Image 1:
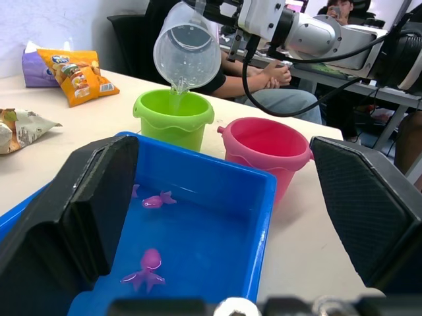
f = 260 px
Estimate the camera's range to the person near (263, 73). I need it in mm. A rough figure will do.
1001 millimeters, roughly.
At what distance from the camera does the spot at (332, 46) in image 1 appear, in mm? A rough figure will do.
The camera is 319 millimeters from the spot at (332, 46) in image 1.
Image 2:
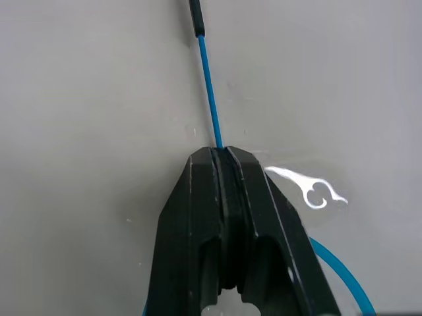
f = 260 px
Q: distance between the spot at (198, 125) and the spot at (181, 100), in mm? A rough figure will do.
approx 12 millimeters
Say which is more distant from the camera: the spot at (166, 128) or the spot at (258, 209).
The spot at (166, 128), I'd say.
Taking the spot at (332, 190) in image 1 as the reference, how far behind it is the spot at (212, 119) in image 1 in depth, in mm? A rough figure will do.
That's about 275 millimeters.
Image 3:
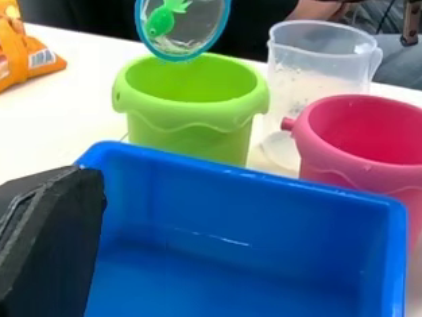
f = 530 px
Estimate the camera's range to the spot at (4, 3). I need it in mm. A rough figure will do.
Maybe 627 millimeters.
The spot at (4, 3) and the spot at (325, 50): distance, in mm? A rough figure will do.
Best guess: 393 millimeters.
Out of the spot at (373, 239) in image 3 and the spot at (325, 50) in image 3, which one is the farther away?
I'd go with the spot at (325, 50) in image 3.
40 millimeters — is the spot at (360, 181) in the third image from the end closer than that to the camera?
No.
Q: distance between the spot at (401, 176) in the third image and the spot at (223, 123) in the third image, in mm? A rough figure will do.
roughly 120 millimeters
